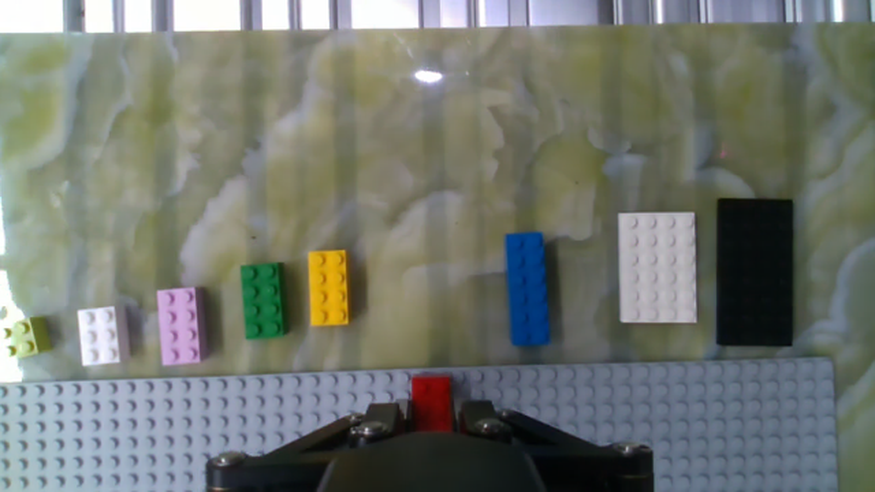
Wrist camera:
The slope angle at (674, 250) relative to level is 2 degrees.
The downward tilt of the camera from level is 89 degrees.
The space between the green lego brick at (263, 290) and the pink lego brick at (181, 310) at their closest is 1.6 cm.
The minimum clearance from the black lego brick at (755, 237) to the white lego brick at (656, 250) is 1.0 cm.
